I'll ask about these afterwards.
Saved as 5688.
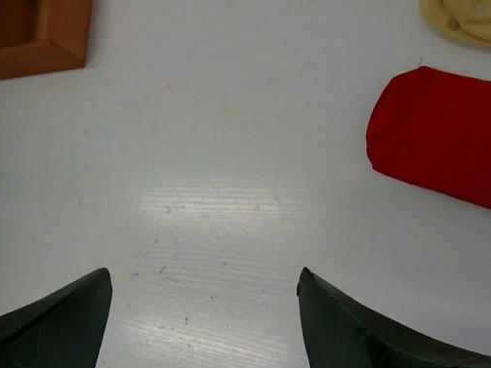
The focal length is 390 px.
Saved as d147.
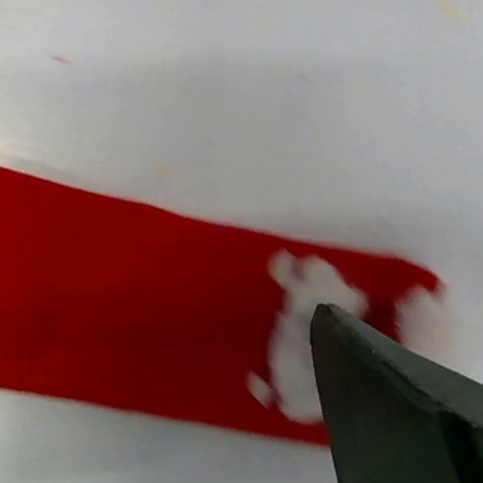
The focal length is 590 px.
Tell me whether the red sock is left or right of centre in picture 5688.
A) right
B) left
A

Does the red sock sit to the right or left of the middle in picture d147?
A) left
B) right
A

